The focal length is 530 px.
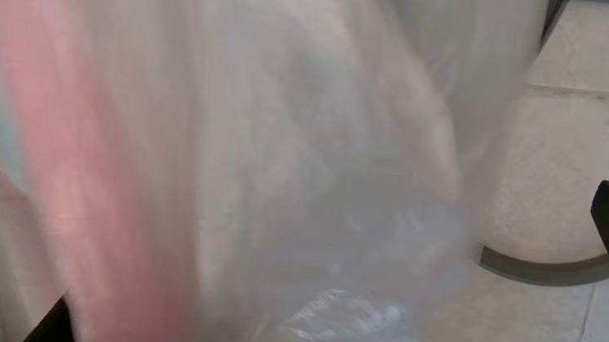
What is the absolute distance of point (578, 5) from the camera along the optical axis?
0.410 metres

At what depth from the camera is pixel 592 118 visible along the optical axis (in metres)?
0.428

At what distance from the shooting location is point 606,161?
43.4 cm

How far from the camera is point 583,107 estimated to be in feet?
1.402

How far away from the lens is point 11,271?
22.61 inches

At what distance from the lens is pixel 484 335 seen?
0.497 metres

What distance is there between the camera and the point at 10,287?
58.1 cm

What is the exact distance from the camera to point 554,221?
17.98 inches
